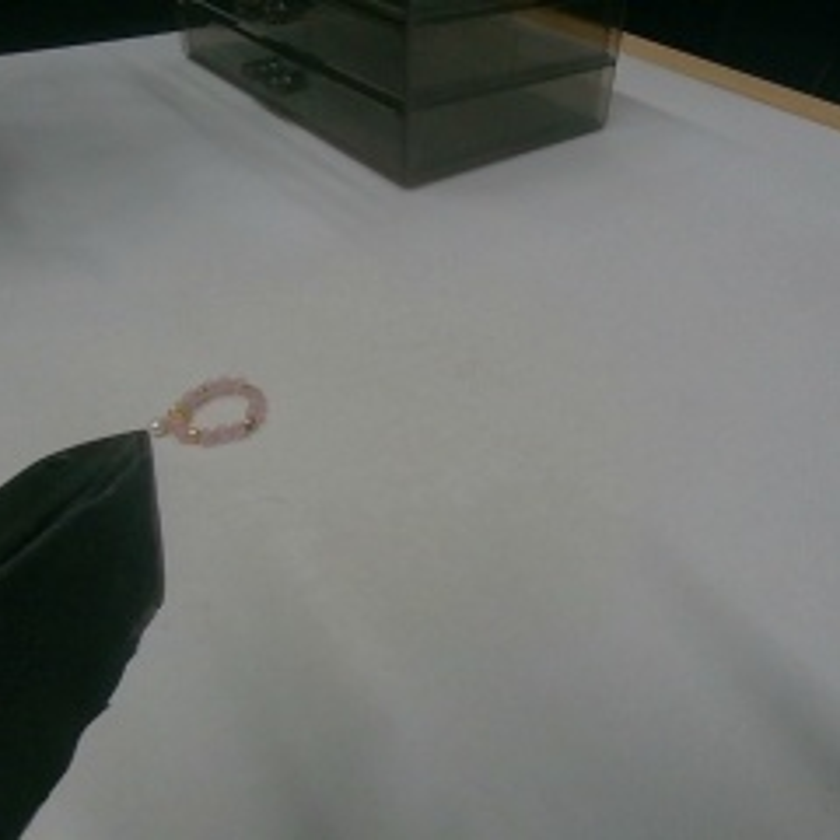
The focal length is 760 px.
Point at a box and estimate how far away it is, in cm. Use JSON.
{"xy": [407, 68], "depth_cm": 30.4}
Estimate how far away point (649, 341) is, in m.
0.259
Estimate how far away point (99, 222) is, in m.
0.313
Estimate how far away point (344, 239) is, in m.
0.305
